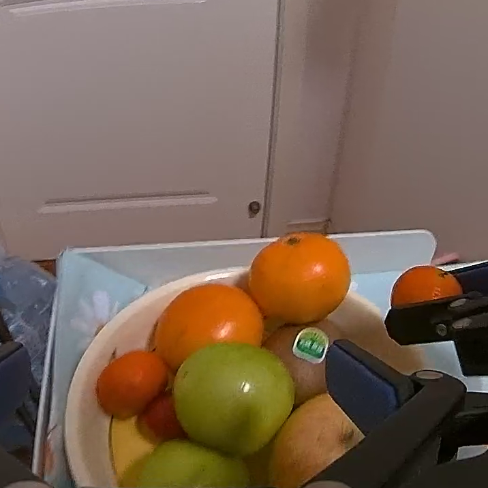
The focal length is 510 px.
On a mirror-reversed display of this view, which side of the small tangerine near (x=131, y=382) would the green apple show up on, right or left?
left
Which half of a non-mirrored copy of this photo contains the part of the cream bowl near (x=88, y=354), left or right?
left
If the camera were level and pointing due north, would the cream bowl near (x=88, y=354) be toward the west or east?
west
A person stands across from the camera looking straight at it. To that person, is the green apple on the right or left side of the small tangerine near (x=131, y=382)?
left
